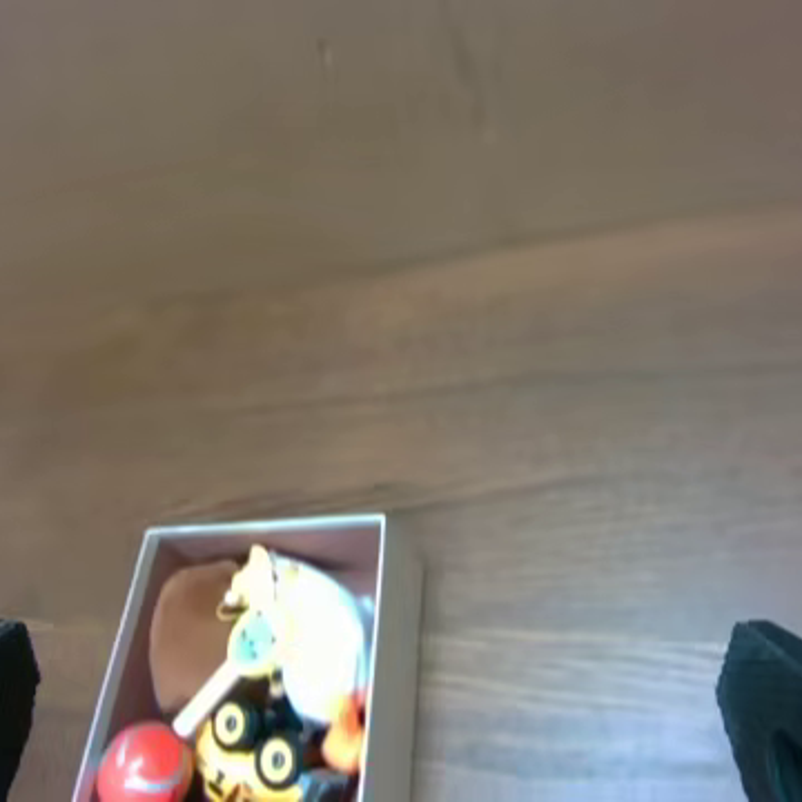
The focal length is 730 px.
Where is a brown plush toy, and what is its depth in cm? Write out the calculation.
Pixel: (183, 653)
Edges: (179, 709), (200, 565)
Size in the image = sqrt((200 - 179)^2 + (709 - 565)^2) = 146 px
Actual size ≈ 9.7 cm
Distance = focal length * actual size / size in the image = 730 * 9.7 / 146 = 48.5 cm
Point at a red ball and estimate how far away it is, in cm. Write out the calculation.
Pixel: (159, 749)
Edges: (103, 761), (190, 761)
Size in the image = 190 - 103 = 87 px
Actual size ≈ 5.4 cm
Distance = focal length * actual size / size in the image = 730 * 5.4 / 87 = 45.3 cm
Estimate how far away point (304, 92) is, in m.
0.592
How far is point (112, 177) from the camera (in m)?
0.697
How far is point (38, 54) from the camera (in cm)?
59.3
